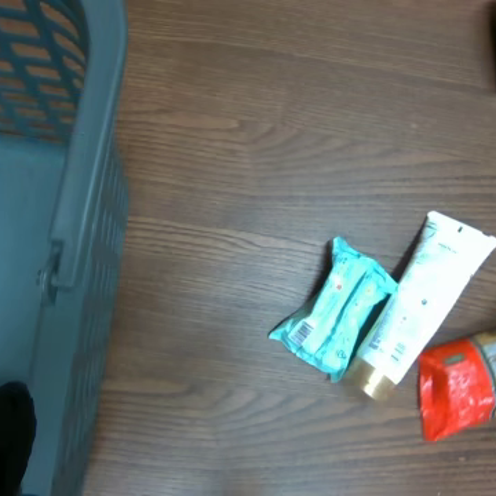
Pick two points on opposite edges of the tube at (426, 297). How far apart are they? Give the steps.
True size ≈ 20.4 cm
Edge pixels: (375, 399), (464, 224)
Size in the image = √((464 − 375)² + (399 − 224)²) = 196 px
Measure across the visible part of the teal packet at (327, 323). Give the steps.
True size ≈ 12.2 cm
Edge pixels: (303, 359), (371, 259)
Size in the image = √((371 − 303)² + (359 − 259)²) = 121 px
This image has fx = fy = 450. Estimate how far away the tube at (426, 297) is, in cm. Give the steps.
Distance from the camera = focal length × true size / size in the image = 450 × 20.4 / 196 = 46.8 cm
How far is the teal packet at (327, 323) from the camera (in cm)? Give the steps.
Distance from the camera = focal length × true size / size in the image = 450 × 12.2 / 121 = 45.4 cm
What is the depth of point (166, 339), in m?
0.455
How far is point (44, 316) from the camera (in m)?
0.205
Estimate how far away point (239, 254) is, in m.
0.474
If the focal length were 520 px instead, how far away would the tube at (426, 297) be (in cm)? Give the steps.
Distance from the camera = focal length × true size / size in the image = 520 × 20.4 / 196 = 54.1 cm
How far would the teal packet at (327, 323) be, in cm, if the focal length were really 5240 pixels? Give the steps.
Distance from the camera = focal length × true size / size in the image = 5240 × 12.2 / 121 = 528.3 cm
